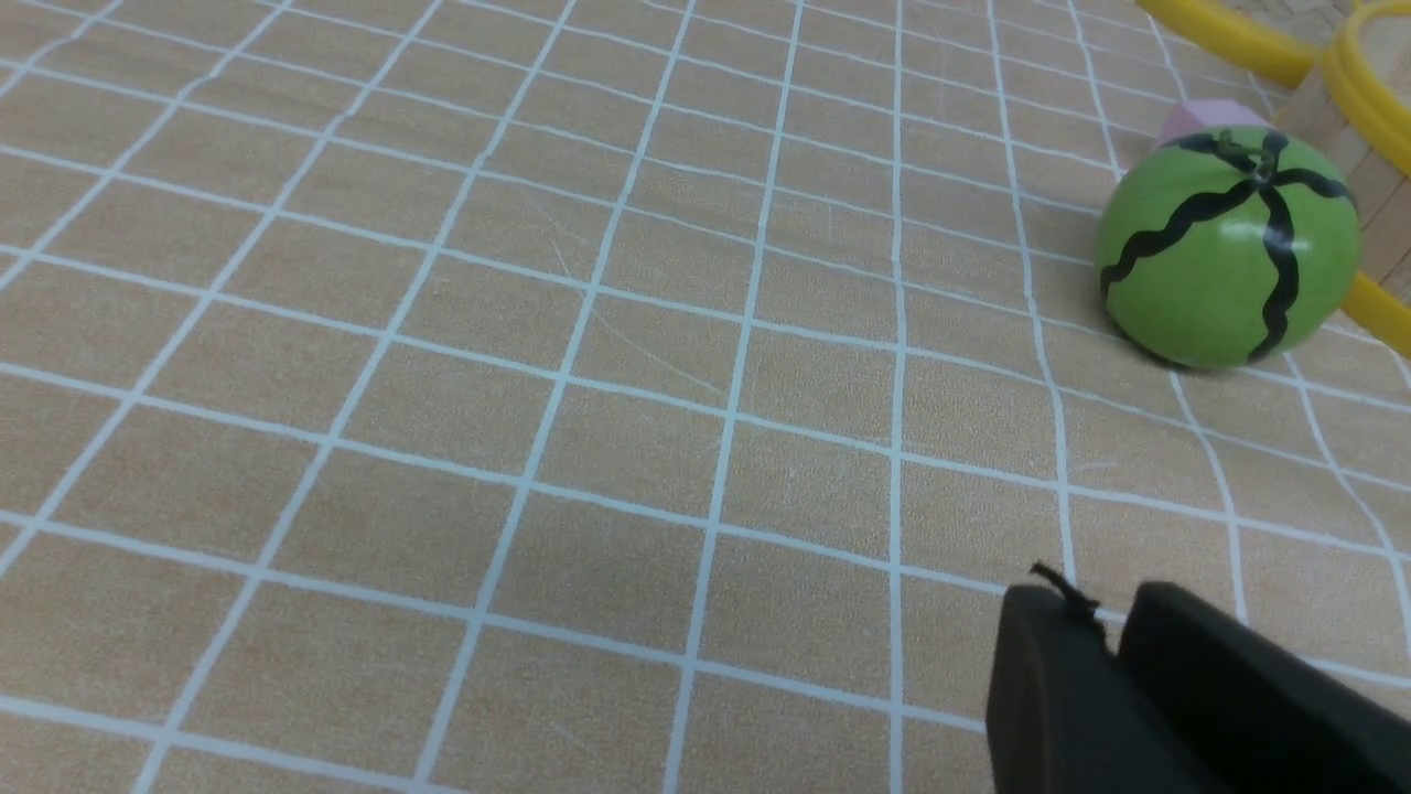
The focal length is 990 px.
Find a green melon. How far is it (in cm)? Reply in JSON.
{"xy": [1230, 249], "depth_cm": 28.9}
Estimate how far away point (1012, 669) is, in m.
0.11
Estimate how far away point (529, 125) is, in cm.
35.3
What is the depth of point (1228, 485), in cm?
29.9
